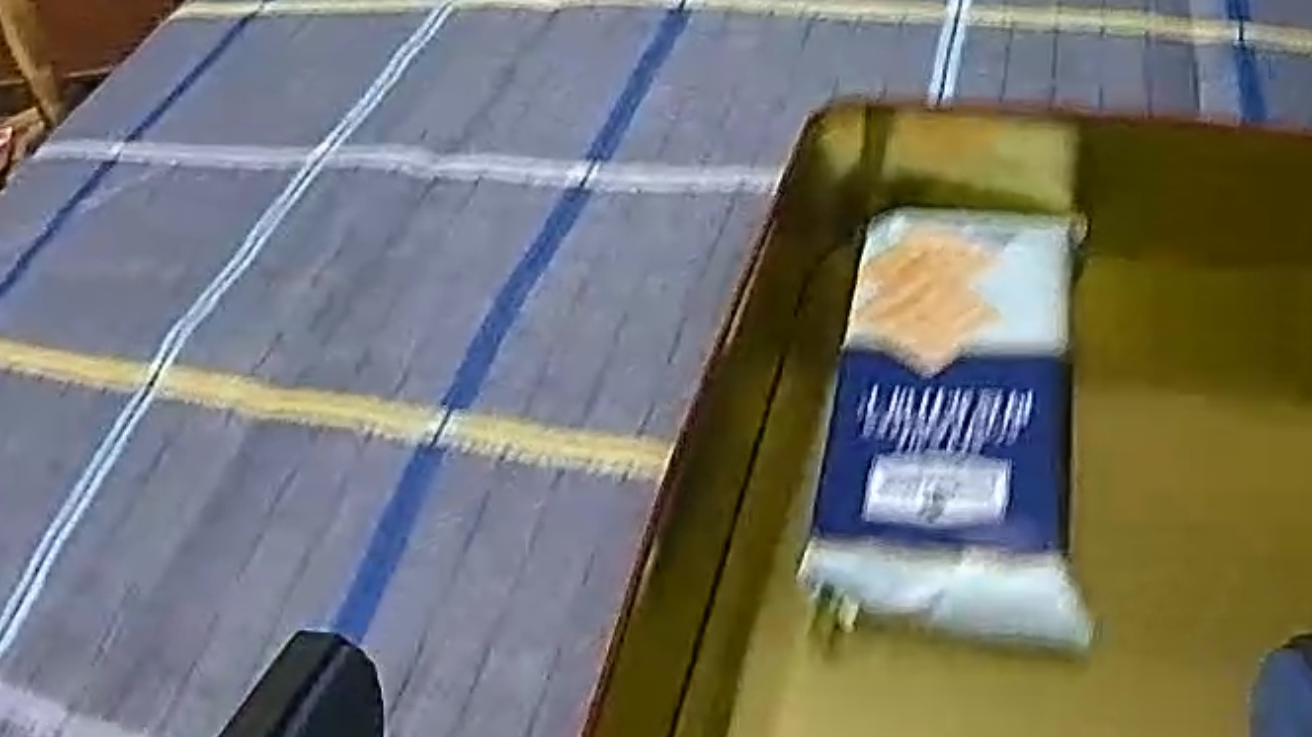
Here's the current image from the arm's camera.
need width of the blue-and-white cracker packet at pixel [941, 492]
about 5.2 cm
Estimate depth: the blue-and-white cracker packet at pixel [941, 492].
about 25.5 cm
